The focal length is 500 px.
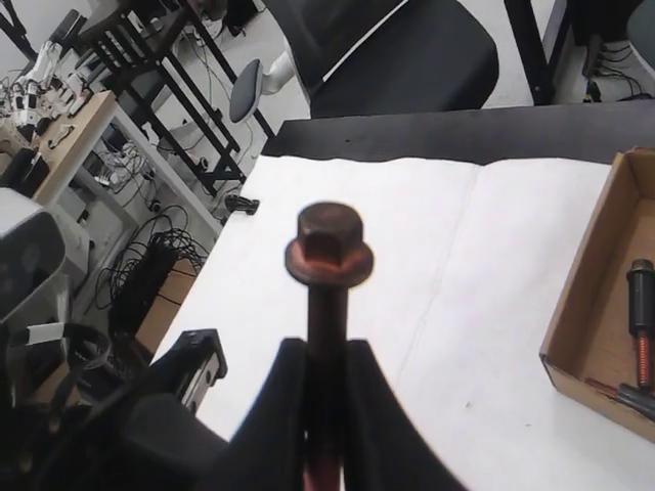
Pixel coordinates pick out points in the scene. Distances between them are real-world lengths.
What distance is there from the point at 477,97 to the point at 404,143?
17.15 inches

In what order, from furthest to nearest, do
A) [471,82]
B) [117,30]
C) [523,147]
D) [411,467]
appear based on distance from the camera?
[117,30], [471,82], [523,147], [411,467]

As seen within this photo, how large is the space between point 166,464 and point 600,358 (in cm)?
29.9

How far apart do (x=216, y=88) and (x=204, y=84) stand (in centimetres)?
10.8

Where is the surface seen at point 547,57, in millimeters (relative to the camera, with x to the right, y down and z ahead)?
(509, -406, 1262)

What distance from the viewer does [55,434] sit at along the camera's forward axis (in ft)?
0.510

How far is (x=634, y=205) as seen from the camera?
386mm

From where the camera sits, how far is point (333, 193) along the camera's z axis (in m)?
0.607

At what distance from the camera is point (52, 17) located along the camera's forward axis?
7.152 feet

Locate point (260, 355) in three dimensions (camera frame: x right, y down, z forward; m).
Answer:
(-0.084, 0.139, 0.520)

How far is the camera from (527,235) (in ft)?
1.388

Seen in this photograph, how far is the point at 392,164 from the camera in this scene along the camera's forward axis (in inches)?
22.73

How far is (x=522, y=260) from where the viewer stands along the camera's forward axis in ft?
1.355

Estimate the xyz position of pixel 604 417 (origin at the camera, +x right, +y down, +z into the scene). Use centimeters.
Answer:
(16.6, 12.5, 32.2)

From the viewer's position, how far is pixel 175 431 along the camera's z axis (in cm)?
15.0

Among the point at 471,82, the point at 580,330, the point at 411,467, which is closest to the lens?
the point at 411,467

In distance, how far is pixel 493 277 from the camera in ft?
1.375

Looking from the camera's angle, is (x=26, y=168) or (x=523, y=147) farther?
(x=26, y=168)

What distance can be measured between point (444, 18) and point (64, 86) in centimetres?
101.6

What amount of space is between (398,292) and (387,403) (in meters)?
0.380

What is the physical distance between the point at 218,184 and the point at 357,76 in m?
0.914

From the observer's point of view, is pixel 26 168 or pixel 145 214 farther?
pixel 145 214

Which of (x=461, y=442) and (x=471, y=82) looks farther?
(x=471, y=82)
